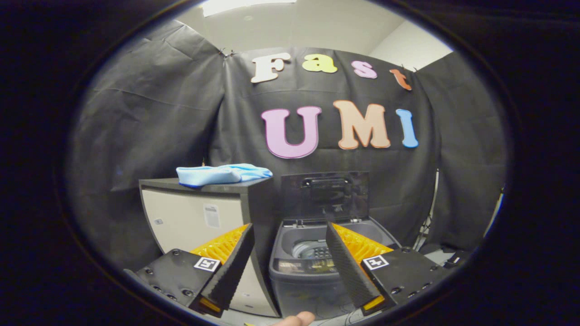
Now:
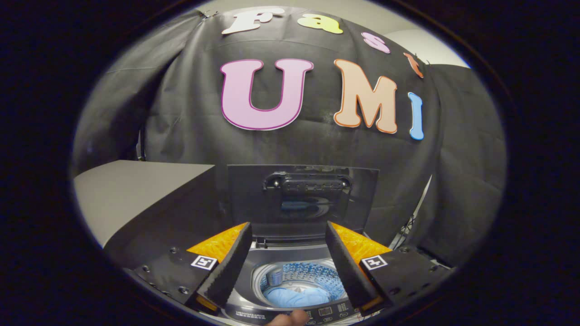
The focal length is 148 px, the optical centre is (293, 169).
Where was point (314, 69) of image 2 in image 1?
[322, 112]
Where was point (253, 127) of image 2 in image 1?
[289, 156]
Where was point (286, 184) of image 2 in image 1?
[314, 184]
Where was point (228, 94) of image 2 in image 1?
[270, 136]
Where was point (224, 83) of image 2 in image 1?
[265, 128]
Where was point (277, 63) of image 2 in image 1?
[298, 111]
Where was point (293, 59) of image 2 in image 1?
[308, 106]
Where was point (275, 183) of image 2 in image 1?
[308, 184]
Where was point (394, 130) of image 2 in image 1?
[387, 144]
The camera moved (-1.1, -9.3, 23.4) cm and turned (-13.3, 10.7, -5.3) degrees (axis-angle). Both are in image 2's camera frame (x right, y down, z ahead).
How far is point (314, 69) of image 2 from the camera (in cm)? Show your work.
In image 1: (322, 112)
Lens distortion: too large to triangulate
Estimated depth ≈ 37.4 cm
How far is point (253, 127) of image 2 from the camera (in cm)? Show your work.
In image 1: (289, 156)
Lens distortion: too large to triangulate
Estimated depth ≈ 40.6 cm
